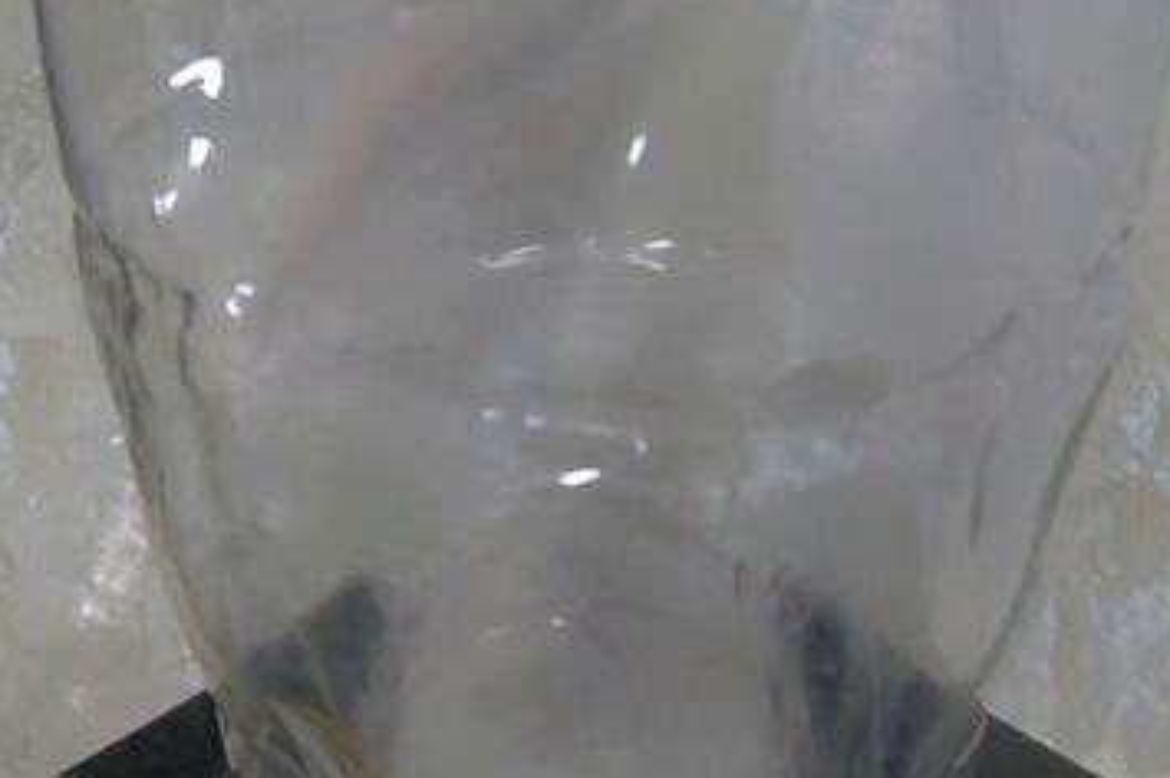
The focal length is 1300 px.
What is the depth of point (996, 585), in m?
0.245
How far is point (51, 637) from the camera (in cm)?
23.8
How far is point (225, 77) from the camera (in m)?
0.231
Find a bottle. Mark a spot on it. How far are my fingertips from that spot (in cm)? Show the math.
Where the fingertips would meet: at (587, 614), depth ≈ 14.9 cm
Bottle: at (608, 67), depth ≈ 23.4 cm
Forward = object depth − fingertip depth = 23.4 − 14.9 = 8.5 cm
Right of the fingertips ≈ 0.3 cm
Down from the fingertips ≈ -8.8 cm
Total distance = √(forward² + right² + down²) = √(8.5² + 0.3² + (-8.8)²) = 12.2 cm
